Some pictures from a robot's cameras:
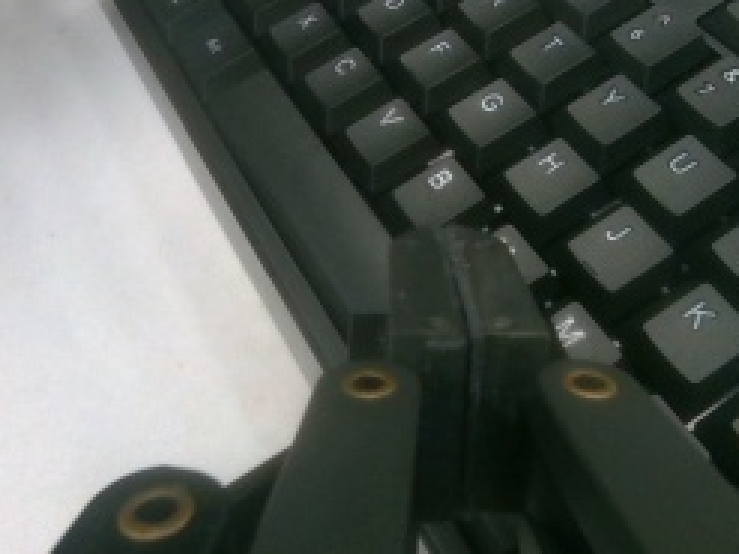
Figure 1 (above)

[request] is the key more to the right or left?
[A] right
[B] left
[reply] A
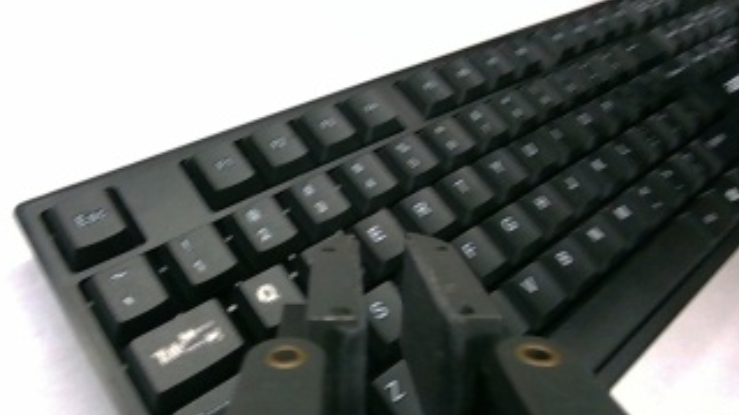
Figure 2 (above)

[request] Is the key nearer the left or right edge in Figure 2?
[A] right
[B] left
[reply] B
